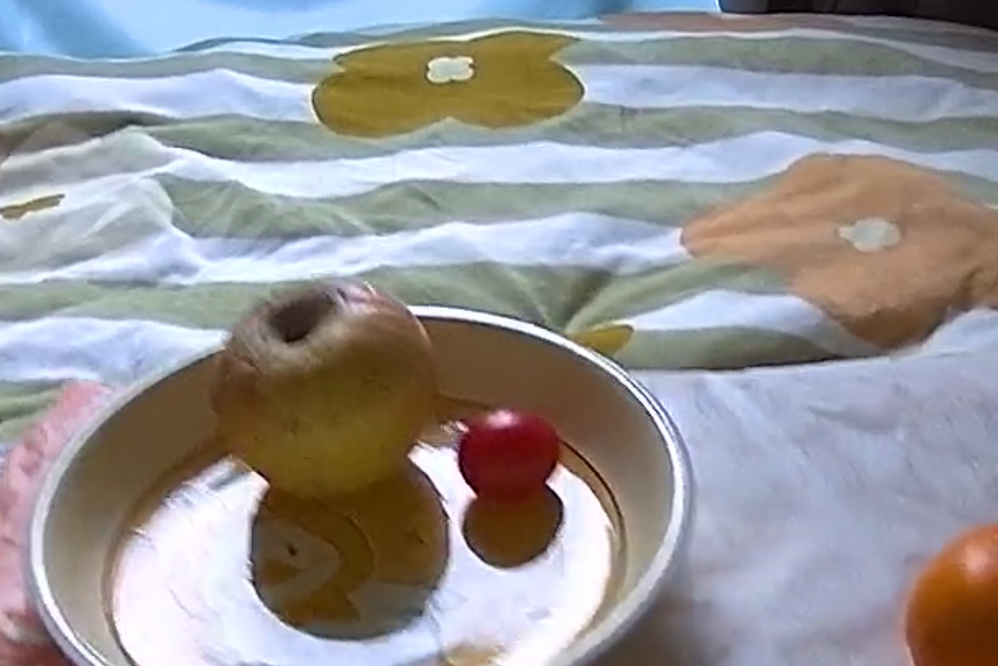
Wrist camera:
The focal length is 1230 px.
> To reach the small red fruit seen at [510, 454] starting at the yellowish apple seen at [326, 388], which would be the wrong way to move in the image, right or left?
left
> From the viewpoint of someone facing the lens, which side is the small red fruit seen at [510, 454] on when compared to the yellowish apple seen at [326, 388], right or left?
left
